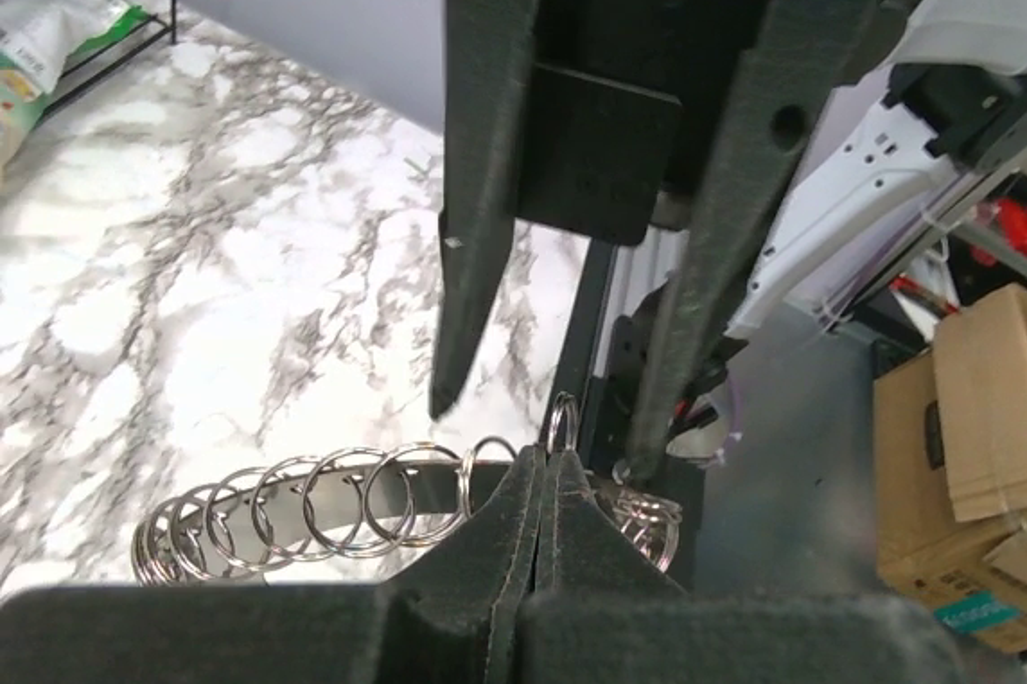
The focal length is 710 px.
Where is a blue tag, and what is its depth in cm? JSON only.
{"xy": [979, 611], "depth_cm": 64.7}
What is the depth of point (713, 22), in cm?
16.0
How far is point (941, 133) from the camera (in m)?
0.453
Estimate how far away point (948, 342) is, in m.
0.735
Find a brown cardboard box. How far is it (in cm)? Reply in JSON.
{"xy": [995, 535], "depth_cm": 57.1}
